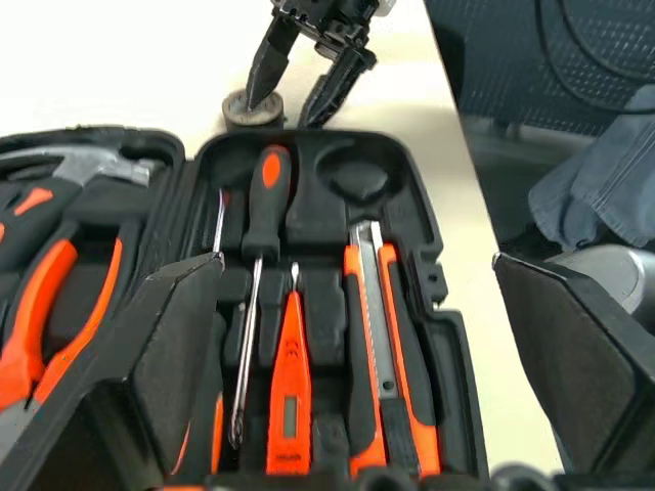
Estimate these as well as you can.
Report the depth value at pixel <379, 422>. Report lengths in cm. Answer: 16.9
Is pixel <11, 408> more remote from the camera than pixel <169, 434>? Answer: Yes.
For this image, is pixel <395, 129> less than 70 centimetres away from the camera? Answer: Yes.
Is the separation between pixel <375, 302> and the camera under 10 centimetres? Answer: No.
